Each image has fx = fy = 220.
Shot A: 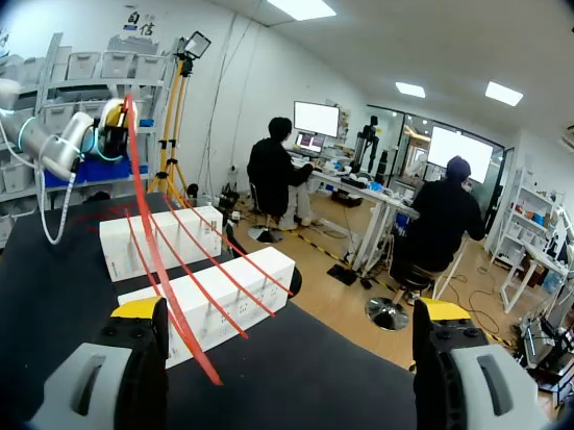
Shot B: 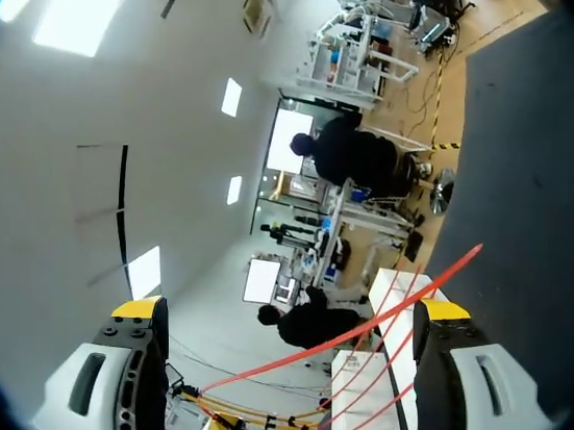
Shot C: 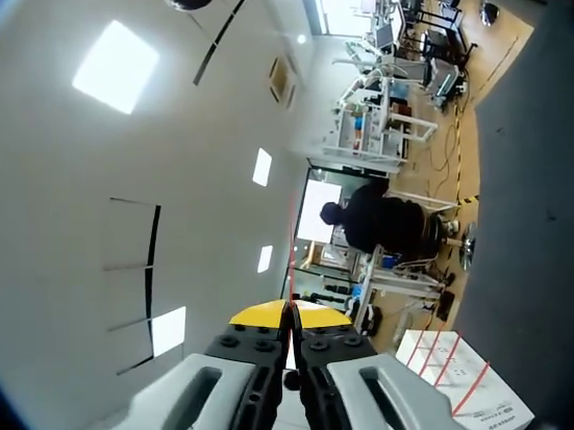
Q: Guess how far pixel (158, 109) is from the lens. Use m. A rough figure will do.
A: Approx. 1.5 meters.
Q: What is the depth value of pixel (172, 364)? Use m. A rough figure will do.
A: Approx. 2.2 meters.
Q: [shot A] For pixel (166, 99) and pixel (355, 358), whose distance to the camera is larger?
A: Pixel (166, 99).
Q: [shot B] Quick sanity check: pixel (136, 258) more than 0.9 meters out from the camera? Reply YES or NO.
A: YES.
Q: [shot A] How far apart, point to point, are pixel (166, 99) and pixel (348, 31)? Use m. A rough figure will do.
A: Approx. 2.4 meters.
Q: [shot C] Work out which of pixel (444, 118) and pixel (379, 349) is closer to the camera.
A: Pixel (444, 118).
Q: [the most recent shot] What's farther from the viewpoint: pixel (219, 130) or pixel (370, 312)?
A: Pixel (370, 312).
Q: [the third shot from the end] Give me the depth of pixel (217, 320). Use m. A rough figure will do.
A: Approx. 0.3 meters.
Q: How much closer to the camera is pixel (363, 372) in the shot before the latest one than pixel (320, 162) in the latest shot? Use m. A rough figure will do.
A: 5.4 meters.
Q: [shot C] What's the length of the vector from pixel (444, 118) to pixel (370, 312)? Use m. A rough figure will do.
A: Approx. 3.3 meters.
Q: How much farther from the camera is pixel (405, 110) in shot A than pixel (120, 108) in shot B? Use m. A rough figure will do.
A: 3.5 meters.
